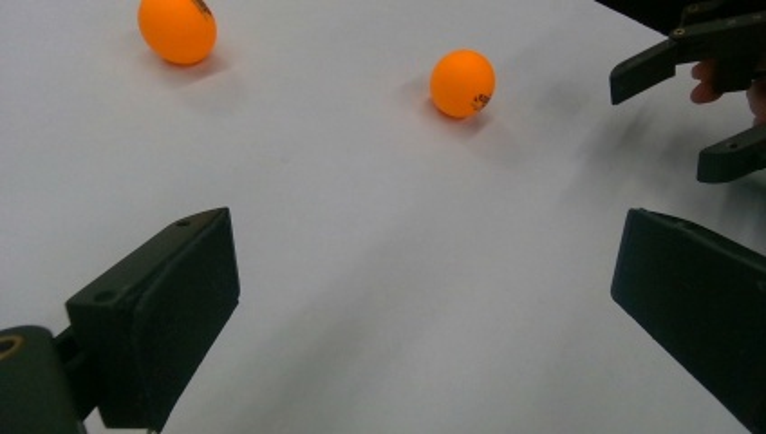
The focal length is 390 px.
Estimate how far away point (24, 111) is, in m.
0.19
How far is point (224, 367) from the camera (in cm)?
14.4
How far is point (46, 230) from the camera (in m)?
0.16
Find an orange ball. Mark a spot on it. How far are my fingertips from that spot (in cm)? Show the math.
Where the fingertips would meet: at (418, 239), depth ~ 11.2 cm
Orange ball: at (176, 22), depth ~ 20.9 cm
Forward = object depth - fingertip depth = 20.9 - 11.2 = 9.7 cm
Right of the fingertips ~ -12.1 cm
Down from the fingertips ~ -11.1 cm
Distance = sqrt(forward**2 + right**2 + down**2) = sqrt(9.7**2 + (-12.1)**2 + (-11.1)**2) = 19.1 cm
